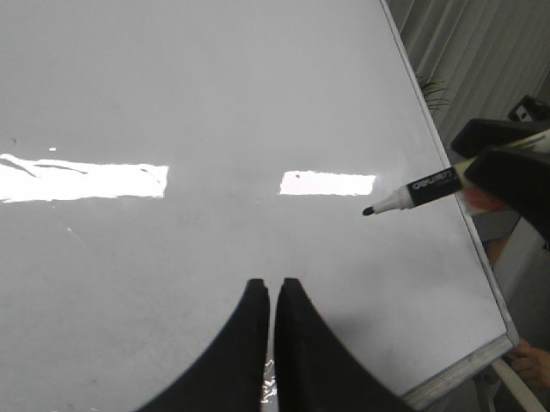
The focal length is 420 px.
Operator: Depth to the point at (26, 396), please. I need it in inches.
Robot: About 8.1 inches from the camera.
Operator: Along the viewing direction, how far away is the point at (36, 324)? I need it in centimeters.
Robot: Roughly 21.9 centimeters from the viewpoint.
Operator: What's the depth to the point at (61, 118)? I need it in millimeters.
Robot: It's about 263 millimeters away.
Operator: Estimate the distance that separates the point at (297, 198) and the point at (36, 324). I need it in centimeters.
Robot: Just about 22.1 centimeters.
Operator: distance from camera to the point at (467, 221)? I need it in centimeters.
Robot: 58.6 centimeters.
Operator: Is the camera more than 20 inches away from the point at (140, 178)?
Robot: Nope
